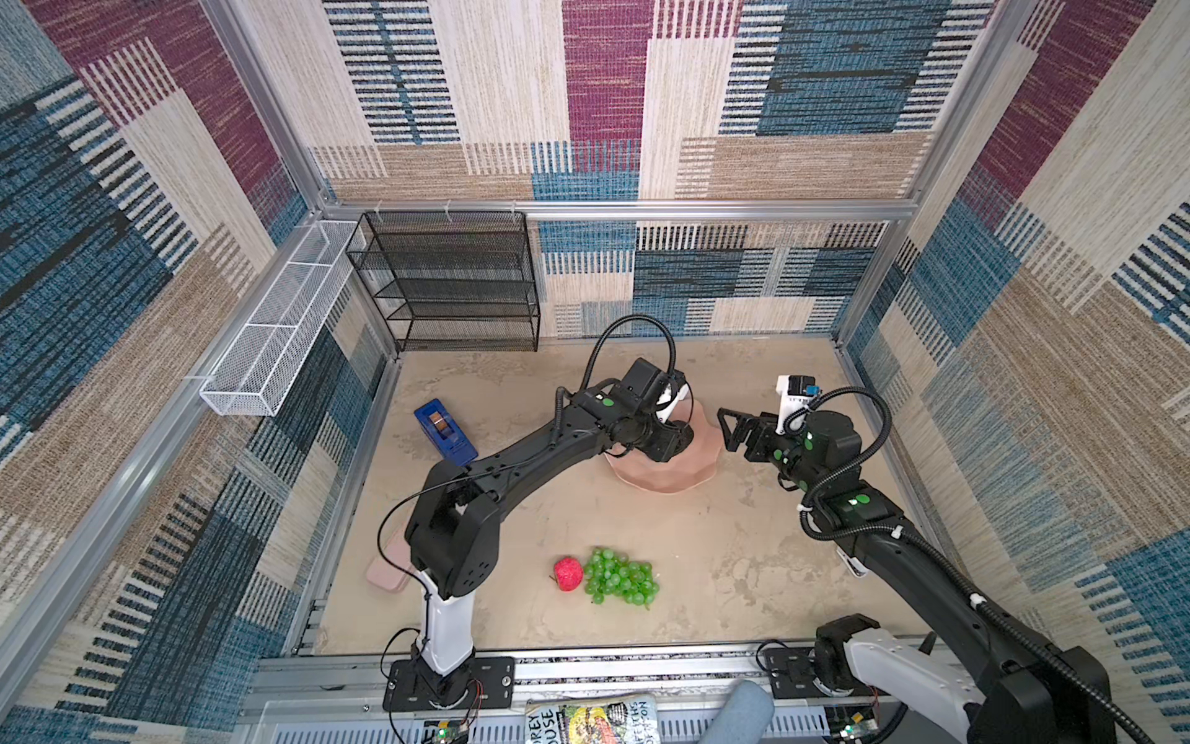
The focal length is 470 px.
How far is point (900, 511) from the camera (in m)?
0.569
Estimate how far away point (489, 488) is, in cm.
49.6
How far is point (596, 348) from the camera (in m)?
0.746
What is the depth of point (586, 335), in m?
1.267
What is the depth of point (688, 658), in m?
0.783
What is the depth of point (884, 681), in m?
0.588
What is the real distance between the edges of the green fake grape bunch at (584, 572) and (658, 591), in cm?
13.1
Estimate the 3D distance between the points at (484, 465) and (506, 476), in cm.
2.8
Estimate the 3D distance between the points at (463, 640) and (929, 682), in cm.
55.9
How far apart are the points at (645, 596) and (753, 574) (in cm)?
21.4
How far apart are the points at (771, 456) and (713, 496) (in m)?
0.270
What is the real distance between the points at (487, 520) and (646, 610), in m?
0.476
